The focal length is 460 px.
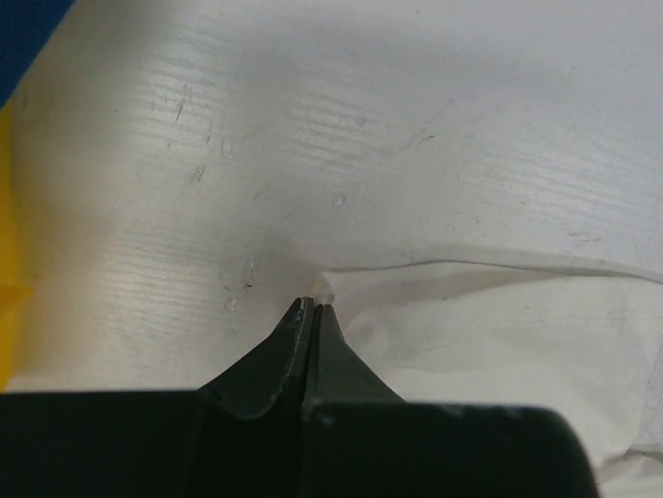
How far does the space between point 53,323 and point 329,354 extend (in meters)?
0.126

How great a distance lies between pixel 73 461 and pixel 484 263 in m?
0.177

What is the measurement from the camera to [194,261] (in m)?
0.169

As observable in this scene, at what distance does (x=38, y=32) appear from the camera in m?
0.102

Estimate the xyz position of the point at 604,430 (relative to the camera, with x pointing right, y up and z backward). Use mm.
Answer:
(138, -92, -225)

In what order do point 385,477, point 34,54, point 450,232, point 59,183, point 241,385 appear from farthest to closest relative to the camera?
1. point 450,232
2. point 59,183
3. point 34,54
4. point 241,385
5. point 385,477

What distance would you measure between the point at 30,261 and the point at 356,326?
124mm

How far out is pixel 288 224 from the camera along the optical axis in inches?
6.70

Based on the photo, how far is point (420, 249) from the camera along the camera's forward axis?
181 millimetres

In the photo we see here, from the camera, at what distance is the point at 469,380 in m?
0.204

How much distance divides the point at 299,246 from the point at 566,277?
4.60 inches

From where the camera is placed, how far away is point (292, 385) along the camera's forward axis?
0.080 meters

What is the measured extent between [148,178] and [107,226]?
0.076 feet

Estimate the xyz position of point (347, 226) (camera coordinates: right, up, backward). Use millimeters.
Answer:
(6, 9, -174)

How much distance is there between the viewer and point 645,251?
19.8 cm

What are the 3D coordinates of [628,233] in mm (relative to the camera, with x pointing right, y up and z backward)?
(128, 7, -194)

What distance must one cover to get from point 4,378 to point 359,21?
0.180m

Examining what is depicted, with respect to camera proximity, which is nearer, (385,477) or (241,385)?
(385,477)

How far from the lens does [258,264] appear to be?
0.173 meters

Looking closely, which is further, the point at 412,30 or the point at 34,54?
the point at 412,30

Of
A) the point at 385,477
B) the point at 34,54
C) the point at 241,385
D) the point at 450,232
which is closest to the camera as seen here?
the point at 385,477

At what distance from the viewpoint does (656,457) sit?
23.6 centimetres

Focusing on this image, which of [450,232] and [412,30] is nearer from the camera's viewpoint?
[412,30]
